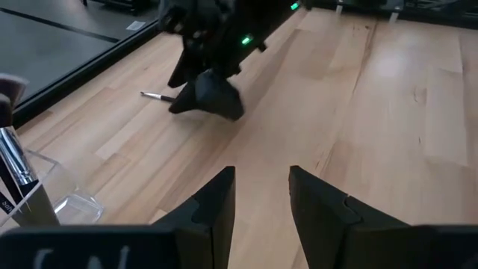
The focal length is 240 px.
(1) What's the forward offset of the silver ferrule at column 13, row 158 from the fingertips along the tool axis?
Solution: 7.0cm.
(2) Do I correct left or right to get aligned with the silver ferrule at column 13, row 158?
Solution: Left.
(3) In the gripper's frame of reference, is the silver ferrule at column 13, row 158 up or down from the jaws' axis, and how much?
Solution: 2.3cm down.
